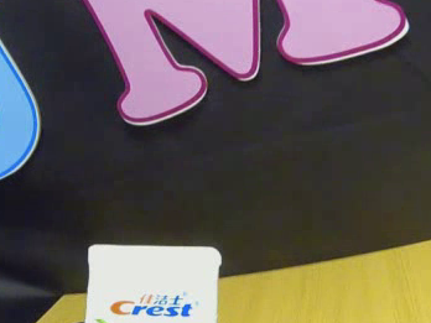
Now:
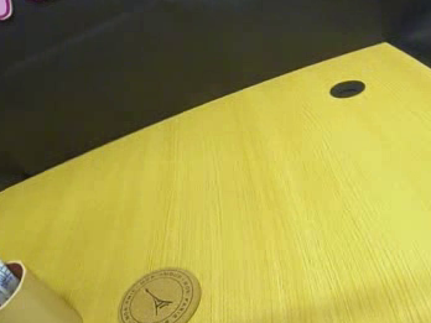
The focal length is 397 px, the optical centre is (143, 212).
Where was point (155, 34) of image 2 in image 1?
[425, 143]
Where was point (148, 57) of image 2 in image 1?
[407, 171]
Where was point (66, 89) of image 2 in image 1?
[295, 190]
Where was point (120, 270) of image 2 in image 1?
out of view
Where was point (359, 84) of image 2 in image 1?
out of view
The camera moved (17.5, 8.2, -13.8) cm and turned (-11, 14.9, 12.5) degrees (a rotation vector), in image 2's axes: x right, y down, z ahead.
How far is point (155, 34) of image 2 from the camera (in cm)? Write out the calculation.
Same point in image 1: (425, 143)
Lens distortion: too large to triangulate
Depth ≈ 55.5 cm
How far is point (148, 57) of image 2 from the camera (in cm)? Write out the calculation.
Same point in image 1: (407, 171)
Lens distortion: too large to triangulate
Depth ≈ 58.8 cm
